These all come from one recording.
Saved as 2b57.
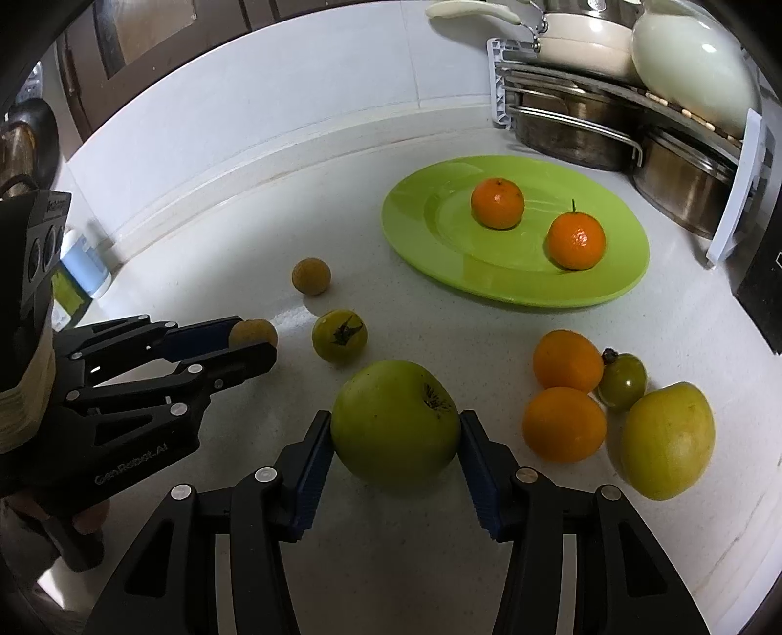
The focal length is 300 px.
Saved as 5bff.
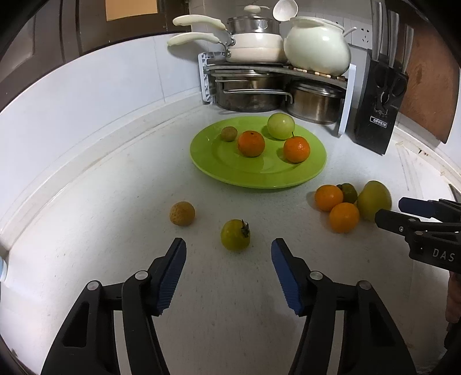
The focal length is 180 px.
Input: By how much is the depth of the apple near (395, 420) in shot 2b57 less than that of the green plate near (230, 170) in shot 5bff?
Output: 5.6 inches.
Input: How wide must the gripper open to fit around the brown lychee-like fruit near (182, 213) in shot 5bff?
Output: 1.1 inches.
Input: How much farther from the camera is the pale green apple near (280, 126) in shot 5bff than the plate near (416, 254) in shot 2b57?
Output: 3.6 inches.
